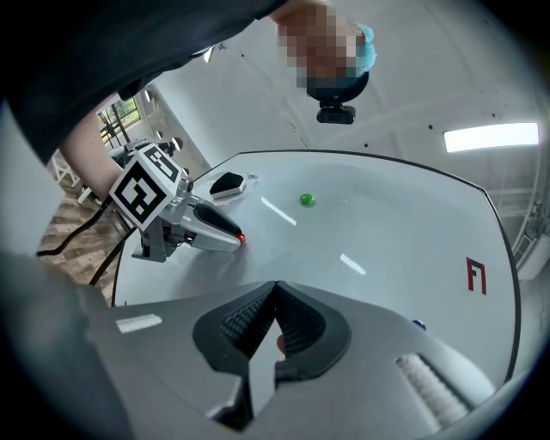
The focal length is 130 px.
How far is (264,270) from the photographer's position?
0.606 feet

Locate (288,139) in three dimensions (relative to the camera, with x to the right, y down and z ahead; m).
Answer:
(0.233, -1.677, 2.530)

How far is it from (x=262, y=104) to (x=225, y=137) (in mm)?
1430

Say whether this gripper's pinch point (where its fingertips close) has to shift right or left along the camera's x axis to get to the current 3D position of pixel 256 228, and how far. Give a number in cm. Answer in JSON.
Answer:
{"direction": "left", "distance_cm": 3.4}

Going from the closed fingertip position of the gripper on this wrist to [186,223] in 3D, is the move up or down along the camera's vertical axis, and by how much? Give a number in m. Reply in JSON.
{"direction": "up", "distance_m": 0.045}

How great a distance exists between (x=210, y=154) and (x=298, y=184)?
4.079 m

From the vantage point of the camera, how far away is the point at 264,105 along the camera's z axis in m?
2.195

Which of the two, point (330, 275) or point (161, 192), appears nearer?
point (161, 192)

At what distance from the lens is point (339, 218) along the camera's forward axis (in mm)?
215

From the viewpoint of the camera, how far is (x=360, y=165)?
321mm

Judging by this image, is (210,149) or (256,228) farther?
(210,149)

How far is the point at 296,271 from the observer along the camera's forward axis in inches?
6.74

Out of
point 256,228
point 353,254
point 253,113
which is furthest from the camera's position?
point 253,113

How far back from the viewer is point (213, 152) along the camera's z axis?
3400 millimetres

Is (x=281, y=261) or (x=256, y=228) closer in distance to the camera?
(x=281, y=261)

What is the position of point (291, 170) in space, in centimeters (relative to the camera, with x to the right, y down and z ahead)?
(4.5, -14.8, 39.2)

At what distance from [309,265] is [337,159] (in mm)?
359

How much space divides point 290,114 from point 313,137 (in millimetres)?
687

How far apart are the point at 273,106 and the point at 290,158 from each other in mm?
2619

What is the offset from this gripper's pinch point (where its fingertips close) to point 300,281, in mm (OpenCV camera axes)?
(37, 31, 53)

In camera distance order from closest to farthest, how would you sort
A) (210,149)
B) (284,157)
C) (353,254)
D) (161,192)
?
1. (161,192)
2. (353,254)
3. (284,157)
4. (210,149)

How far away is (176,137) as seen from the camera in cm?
342.1

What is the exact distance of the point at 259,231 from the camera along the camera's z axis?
9.56 inches

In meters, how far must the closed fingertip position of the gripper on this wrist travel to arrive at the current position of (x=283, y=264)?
0.080

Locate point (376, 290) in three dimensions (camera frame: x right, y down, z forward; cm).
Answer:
(12.0, 8.7, 12.2)

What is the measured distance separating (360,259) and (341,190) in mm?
163

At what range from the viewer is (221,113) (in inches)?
103.00
